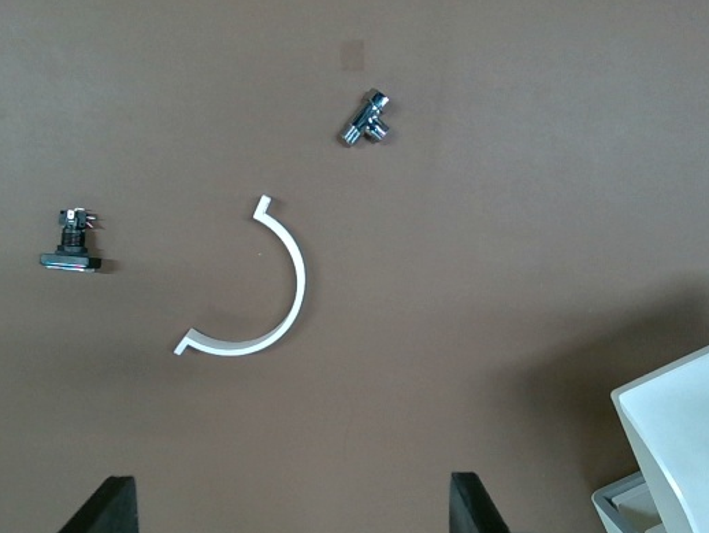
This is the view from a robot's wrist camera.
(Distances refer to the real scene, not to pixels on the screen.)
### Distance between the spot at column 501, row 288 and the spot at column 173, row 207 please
0.366 m.

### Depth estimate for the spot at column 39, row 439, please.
0.585 m.

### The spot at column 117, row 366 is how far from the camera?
0.578 m.

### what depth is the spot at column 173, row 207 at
0.557 m.

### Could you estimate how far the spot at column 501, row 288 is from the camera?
0.590 m.

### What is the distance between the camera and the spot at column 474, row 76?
0.555 m.

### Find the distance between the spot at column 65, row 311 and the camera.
0.566 m.

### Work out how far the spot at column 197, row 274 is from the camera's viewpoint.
0.569 m.

